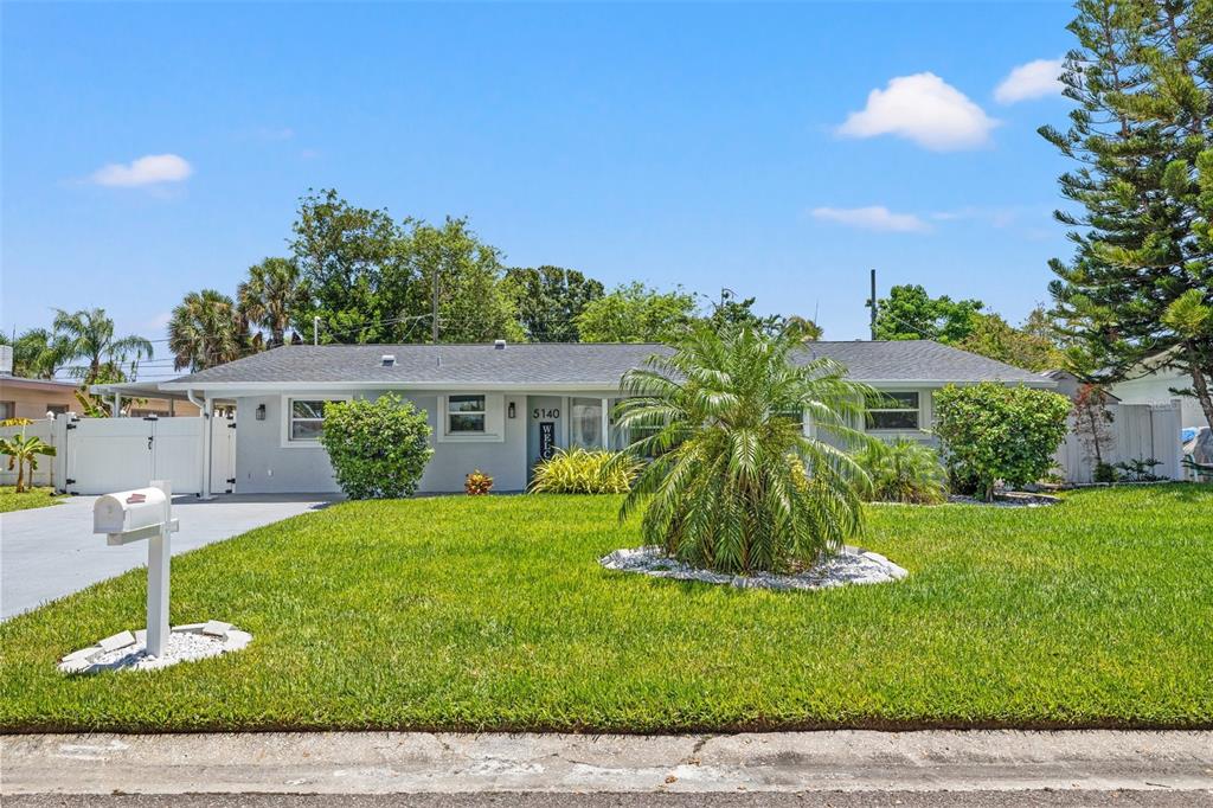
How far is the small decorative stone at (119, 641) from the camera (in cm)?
534.8
